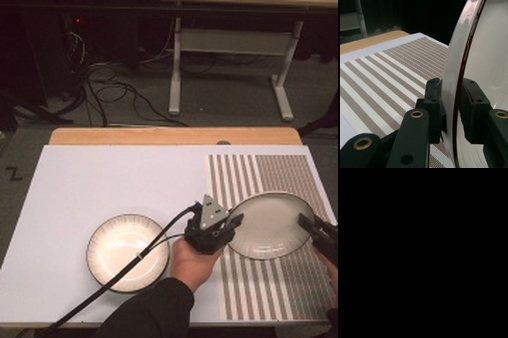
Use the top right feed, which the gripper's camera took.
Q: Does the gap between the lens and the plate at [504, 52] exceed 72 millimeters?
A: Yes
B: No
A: A
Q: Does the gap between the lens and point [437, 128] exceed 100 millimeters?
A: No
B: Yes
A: A
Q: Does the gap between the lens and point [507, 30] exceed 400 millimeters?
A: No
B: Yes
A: A
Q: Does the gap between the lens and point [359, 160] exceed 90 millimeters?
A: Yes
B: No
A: B
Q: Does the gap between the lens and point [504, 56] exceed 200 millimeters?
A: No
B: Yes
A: A
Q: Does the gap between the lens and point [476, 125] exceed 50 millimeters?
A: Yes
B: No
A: A
